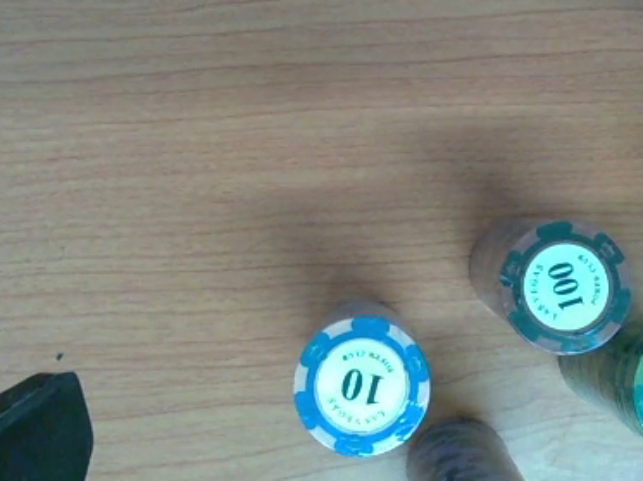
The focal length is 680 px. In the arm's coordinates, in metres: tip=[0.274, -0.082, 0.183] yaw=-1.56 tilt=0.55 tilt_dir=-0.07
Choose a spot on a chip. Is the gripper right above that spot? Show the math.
Chip: pixel (361, 374)
Spot straight below the gripper: (379, 330)
Offset right in the image ≈ -0.005 m
Offset up in the image ≈ -0.013 m
Image right, in the arm's axes = (cos(yaw), sin(yaw)) = (cos(-1.56), sin(-1.56)) = (0.011, -1.000)
Image up, in the arm's axes = (-sin(yaw), cos(yaw)) = (1.000, 0.011)
Move = offset right × image right + offset up × image up = -0.005 × (0.011, -1.000) + (-0.013) × (1.000, 0.011) = (-0.013, 0.005) m
Goal = tip + move = (0.274, -0.082) + (-0.013, 0.005) = (0.261, -0.077) m
Length of the move = √((-0.013)² + 0.005²) = 0.014 m
Lined up (within 0.02 m)? 0.014 < 0.02, so yes
